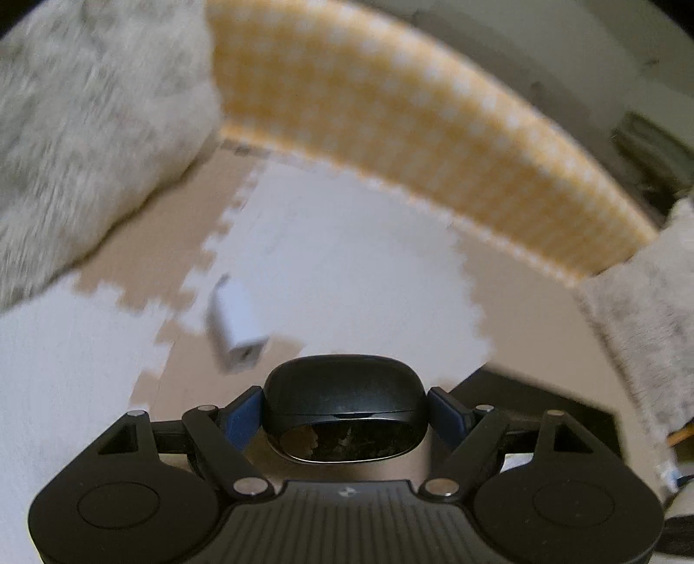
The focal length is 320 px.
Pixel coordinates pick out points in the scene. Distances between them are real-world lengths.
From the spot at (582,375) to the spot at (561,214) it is 24.8 centimeters.
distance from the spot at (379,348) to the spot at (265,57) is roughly 35.5 centimeters
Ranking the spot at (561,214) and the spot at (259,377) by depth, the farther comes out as the spot at (561,214).
